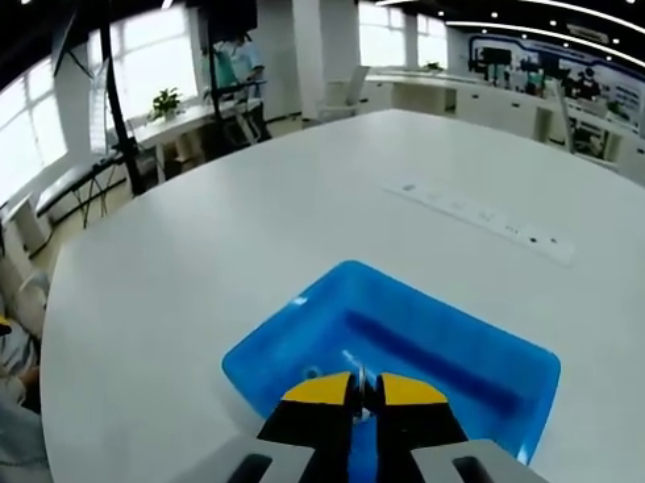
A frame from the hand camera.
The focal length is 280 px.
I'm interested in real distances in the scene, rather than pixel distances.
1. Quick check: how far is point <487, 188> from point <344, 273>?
Around 323mm
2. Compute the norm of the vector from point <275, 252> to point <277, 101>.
Around 4489mm
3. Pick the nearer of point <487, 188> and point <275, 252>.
Point <275, 252>
